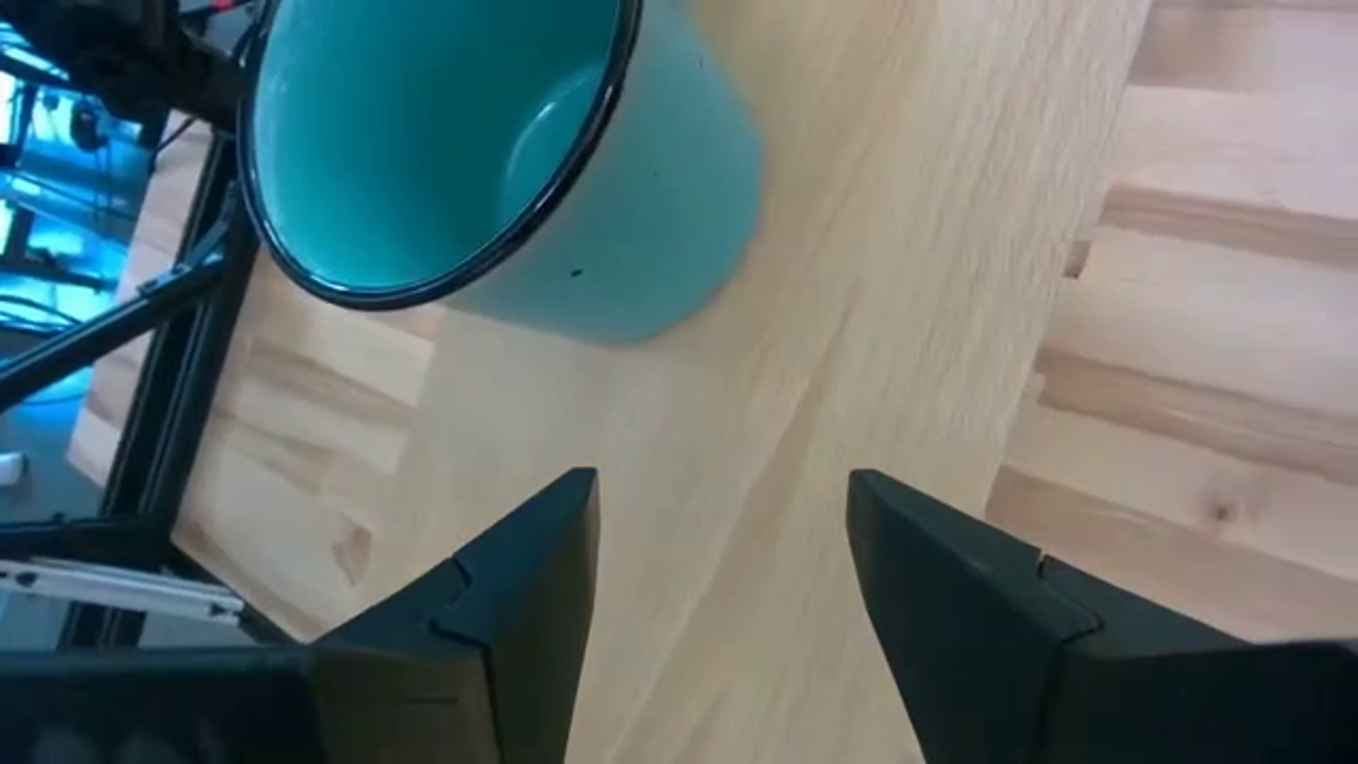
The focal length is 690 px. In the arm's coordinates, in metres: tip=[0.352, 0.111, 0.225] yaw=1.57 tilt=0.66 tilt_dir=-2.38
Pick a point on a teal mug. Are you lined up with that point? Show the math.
Teal mug: pixel (501, 145)
Where the gripper would land if it went straight down: (871, 482)
Gap right in the image: about -0.116 m
Gap up in the image: about 0.111 m
Image right, in the arm's axes = (cos(yaw), sin(yaw)) = (cos(1.57), sin(1.57)) = (0.001, 1.000)
Image up, in the arm's axes = (-sin(yaw), cos(yaw)) = (-1.000, 0.001)
Move = gap right * image right + gap up * image up = -0.116 * (0.001, 1.000) + 0.111 * (-1.000, 0.001) = (-0.111, -0.116) m
Target = tip + move = (0.352, 0.111) + (-0.111, -0.116) = (0.241, -0.005) m
Distance to move = sqrt((-0.111)^2 + (-0.116)^2) = 0.161 m
Lined up (within 0.02 m)? 0.161 >= 0.02, so no
